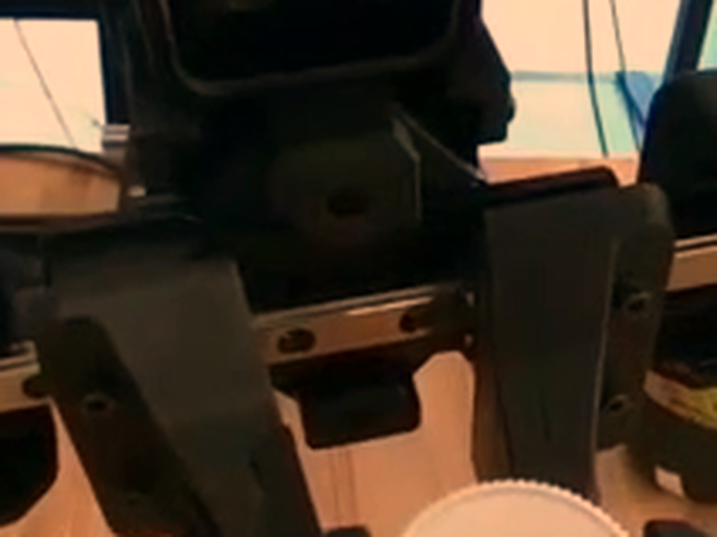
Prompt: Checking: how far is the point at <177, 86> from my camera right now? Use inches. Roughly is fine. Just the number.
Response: 7

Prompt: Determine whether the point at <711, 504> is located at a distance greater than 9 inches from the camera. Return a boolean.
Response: True

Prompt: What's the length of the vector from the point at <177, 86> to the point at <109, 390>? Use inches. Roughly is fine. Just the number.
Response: 2

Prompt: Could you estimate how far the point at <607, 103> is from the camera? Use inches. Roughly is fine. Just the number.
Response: 115

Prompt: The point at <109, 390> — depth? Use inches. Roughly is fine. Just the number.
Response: 7

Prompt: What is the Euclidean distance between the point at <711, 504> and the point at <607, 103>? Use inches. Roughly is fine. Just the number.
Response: 100

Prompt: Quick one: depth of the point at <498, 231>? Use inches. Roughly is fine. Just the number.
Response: 7

